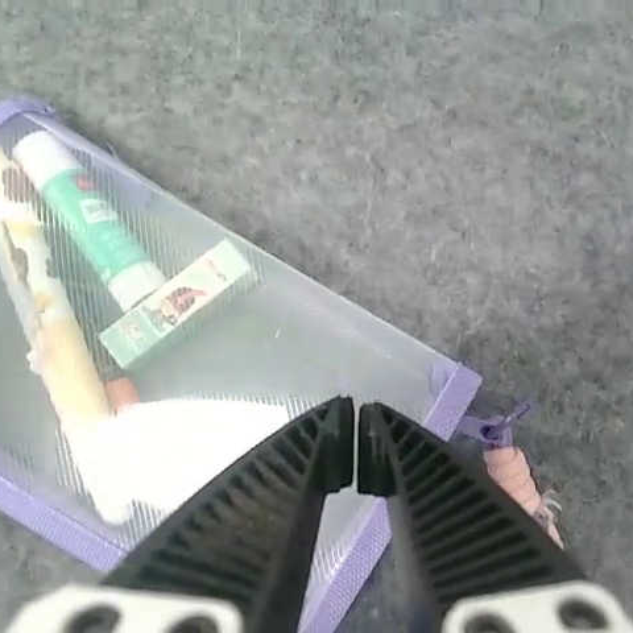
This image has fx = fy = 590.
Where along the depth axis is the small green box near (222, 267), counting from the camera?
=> 24.5 centimetres
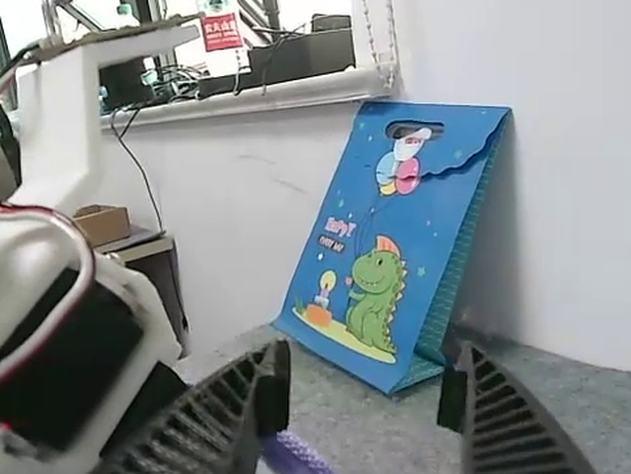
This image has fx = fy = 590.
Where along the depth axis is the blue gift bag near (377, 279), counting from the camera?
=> 53.9 centimetres
